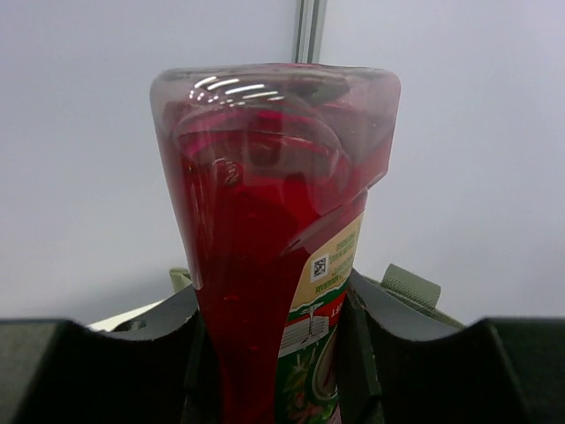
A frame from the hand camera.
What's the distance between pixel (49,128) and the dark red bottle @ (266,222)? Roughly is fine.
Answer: 45 cm.
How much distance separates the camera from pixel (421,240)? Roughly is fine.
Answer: 44 cm.
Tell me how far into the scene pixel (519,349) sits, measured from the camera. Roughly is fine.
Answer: 3 cm.
